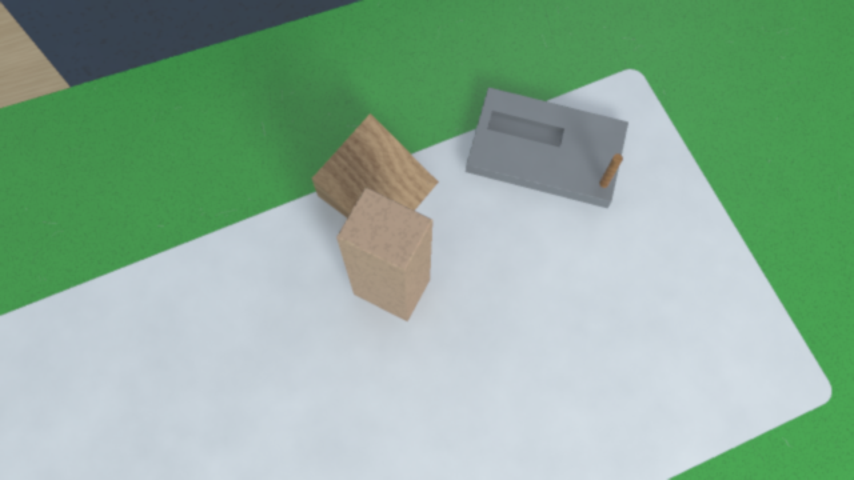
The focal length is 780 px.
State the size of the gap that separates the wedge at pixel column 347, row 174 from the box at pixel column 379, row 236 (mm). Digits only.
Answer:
8
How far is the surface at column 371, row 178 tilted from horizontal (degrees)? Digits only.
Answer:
27
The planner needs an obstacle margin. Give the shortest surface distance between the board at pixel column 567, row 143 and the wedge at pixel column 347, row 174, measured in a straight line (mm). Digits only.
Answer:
22
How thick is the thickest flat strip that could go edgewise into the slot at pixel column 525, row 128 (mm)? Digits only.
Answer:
17
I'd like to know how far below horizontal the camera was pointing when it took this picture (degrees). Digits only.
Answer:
71
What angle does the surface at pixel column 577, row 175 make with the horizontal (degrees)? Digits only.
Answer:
0
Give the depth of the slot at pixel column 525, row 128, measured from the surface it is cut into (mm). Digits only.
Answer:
7
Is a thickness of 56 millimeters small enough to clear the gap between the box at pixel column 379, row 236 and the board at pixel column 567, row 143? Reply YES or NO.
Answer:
YES
